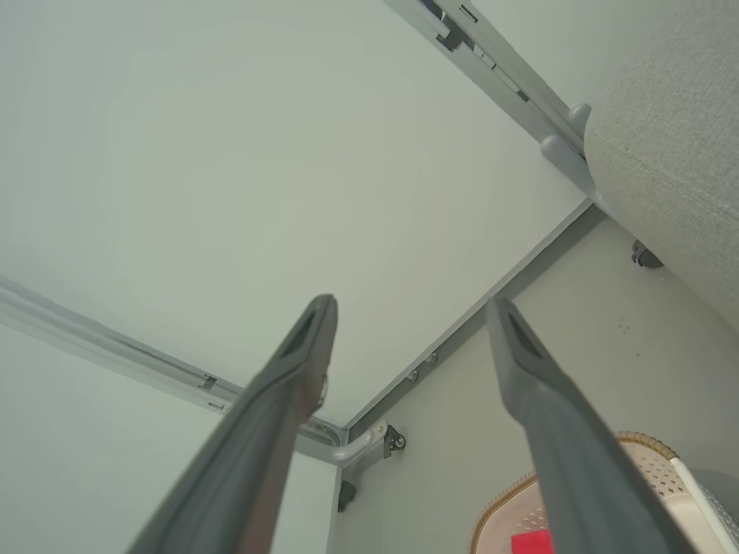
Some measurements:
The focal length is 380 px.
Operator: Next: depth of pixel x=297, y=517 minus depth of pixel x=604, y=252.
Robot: Roughly 153 millimetres
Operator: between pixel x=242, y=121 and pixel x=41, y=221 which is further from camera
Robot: Pixel x=41, y=221
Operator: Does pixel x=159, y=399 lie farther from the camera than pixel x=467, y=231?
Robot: Yes
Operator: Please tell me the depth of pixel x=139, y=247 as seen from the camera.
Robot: Roughly 899 millimetres
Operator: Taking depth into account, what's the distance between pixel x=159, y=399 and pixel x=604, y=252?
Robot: Roughly 1110 millimetres
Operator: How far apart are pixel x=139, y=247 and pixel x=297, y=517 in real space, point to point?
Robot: Roughly 757 millimetres
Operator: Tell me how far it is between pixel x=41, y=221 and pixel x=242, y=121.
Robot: Roughly 542 millimetres
